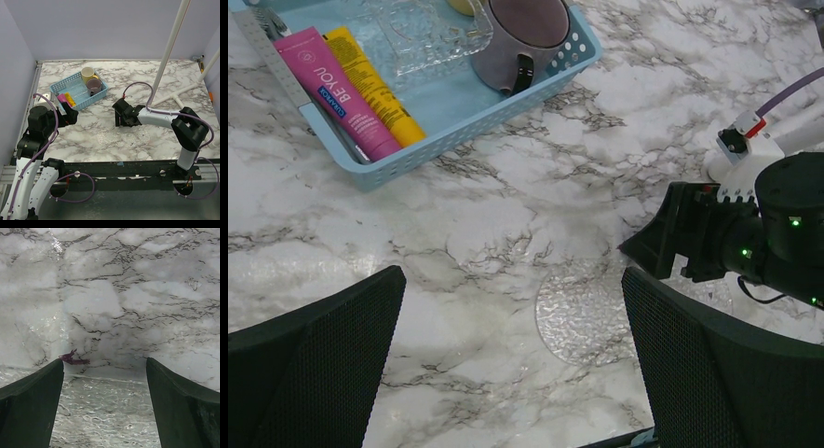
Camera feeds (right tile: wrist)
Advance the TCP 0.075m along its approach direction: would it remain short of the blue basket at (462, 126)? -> yep
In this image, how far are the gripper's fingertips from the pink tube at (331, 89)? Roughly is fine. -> 28cm
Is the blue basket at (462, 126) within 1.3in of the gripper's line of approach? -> nope
